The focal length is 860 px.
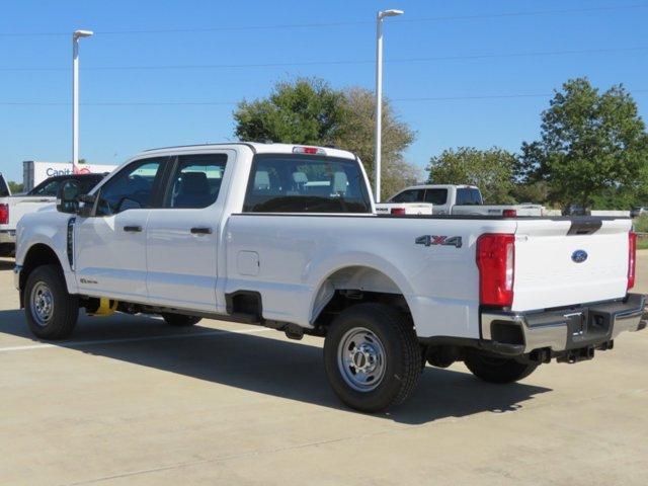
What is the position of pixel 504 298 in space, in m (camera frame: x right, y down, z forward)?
(1.17, 0.36, 5.60)

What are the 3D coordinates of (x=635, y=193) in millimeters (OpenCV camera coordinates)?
(16883, -2663, 46812)

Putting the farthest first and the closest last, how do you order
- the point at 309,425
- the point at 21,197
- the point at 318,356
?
1. the point at 21,197
2. the point at 318,356
3. the point at 309,425

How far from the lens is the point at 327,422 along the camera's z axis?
618 centimetres

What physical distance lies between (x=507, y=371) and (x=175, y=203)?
3.35 meters

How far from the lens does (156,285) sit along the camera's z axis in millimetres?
7949

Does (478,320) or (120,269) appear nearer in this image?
(478,320)

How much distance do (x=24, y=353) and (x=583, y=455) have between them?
220 inches

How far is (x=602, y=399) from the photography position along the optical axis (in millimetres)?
7098

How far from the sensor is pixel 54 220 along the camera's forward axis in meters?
9.18

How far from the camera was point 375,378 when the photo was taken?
6387 mm

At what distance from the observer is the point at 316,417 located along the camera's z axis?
633cm

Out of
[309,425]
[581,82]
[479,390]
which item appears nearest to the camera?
[309,425]

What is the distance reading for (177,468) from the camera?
5.08 meters

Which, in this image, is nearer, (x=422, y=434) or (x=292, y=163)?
(x=422, y=434)

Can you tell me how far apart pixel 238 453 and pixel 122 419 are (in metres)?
1.19

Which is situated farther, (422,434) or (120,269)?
(120,269)

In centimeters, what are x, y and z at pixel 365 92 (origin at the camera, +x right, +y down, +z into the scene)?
(234, -858, 4925)

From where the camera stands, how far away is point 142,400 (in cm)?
675

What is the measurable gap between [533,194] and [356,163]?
5676 cm

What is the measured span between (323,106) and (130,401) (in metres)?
40.5

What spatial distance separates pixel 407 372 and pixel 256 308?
158 cm

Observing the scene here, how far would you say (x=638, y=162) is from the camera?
44.1 m
